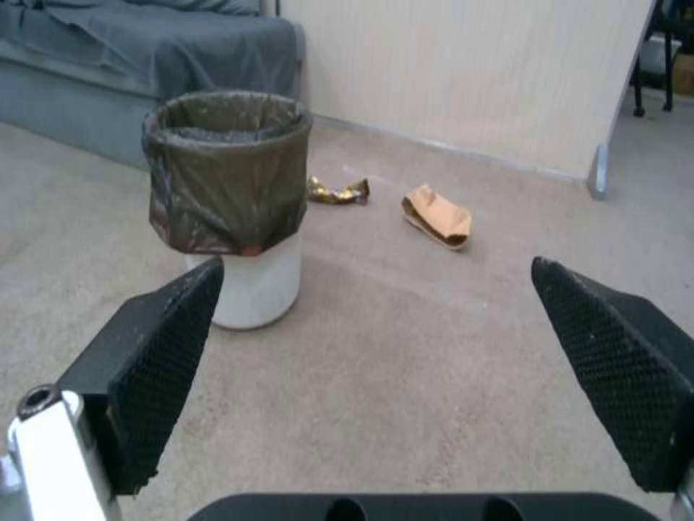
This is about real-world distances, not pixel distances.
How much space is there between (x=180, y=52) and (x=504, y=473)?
984mm

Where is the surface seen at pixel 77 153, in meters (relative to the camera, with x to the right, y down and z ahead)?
(-0.813, -0.239, 1.056)

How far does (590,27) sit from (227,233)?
1307mm

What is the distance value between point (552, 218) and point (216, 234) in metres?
0.954

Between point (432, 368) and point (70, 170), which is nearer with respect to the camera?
point (432, 368)

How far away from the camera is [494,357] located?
1.859 feet

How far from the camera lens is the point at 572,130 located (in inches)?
50.35

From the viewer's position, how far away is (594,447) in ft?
1.500

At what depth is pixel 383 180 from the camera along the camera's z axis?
3.743 feet

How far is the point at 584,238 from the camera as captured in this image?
937 millimetres

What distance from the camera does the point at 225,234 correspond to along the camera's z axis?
1.481 ft

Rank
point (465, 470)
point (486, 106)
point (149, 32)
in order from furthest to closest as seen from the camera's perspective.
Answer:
point (486, 106) > point (149, 32) > point (465, 470)

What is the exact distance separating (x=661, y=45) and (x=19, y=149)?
165.06 inches

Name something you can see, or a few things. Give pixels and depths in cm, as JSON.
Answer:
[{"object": "brown paper bag", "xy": [437, 215], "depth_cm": 90.4}, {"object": "trash bin", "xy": [230, 204], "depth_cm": 43.6}, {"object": "small gold wrapper", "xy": [339, 192], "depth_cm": 102.0}]

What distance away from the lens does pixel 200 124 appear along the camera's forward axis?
614 millimetres

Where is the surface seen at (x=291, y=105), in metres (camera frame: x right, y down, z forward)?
(-0.103, -0.216, 0.657)

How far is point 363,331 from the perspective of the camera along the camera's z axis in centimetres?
59.2

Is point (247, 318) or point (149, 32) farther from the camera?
point (149, 32)
